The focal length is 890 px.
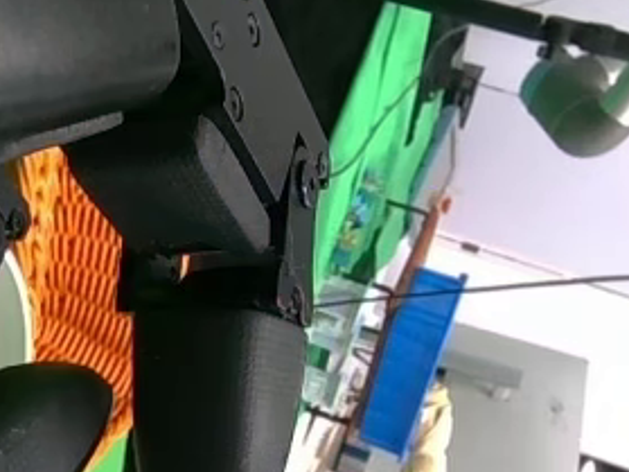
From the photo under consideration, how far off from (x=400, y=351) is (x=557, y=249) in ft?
3.826

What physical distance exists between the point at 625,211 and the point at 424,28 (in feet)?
4.090

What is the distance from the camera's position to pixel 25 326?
13.06 inches

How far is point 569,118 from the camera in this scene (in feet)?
5.288

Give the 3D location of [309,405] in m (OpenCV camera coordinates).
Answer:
(-0.007, 0.237, 1.227)

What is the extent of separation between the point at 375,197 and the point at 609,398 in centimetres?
143.9

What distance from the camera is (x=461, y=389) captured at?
1700 millimetres

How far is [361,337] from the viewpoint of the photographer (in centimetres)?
120.2

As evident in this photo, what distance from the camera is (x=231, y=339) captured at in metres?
0.122

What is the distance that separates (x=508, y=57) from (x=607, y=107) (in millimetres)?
533

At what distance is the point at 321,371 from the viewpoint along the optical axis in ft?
3.926

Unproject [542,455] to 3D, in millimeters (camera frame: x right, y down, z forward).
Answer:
(404, 392, 1600)

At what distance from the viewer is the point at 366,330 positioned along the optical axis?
119.8 cm

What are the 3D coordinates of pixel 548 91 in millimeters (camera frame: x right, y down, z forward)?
(407, -250, 1650)

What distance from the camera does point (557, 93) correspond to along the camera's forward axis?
1637 mm

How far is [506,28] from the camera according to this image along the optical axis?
85.7cm
